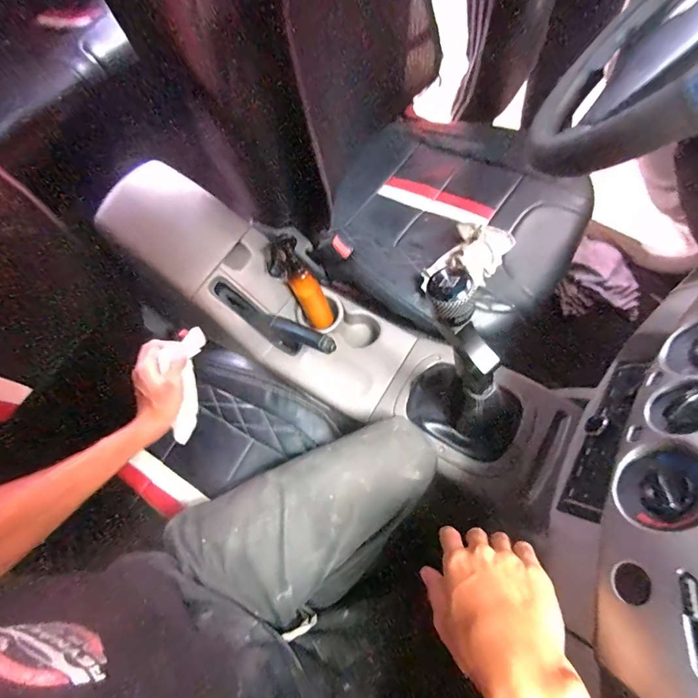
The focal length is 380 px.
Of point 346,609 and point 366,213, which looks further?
point 366,213

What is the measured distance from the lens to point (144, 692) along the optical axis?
37.2 cm

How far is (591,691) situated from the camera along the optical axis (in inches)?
10.52

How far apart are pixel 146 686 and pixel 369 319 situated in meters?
0.637

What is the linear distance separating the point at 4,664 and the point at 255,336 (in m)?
0.552

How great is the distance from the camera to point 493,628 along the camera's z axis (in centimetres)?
25.2

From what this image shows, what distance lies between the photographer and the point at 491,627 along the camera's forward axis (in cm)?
25.4

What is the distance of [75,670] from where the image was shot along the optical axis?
0.214m

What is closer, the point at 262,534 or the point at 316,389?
the point at 262,534

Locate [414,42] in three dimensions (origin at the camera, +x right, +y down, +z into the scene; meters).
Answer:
(0.124, -0.581, 0.714)

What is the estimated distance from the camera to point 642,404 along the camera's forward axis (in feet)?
1.037

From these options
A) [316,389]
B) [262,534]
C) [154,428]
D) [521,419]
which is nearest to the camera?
[262,534]

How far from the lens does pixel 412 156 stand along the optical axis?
0.857 meters

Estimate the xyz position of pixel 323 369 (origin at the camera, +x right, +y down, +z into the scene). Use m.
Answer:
(-0.048, 0.039, 0.713)

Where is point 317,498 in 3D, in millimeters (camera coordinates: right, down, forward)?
(-40, 195, 489)

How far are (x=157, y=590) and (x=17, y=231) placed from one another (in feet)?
1.567

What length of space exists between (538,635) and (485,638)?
3.4 cm

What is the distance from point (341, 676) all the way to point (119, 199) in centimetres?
76.9

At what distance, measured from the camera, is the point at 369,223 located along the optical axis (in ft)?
2.572

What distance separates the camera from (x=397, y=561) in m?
0.590

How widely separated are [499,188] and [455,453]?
52.4 centimetres

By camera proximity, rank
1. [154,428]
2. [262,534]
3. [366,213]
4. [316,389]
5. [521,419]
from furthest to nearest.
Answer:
1. [366,213]
2. [316,389]
3. [521,419]
4. [154,428]
5. [262,534]

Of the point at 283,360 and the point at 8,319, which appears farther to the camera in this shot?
the point at 283,360
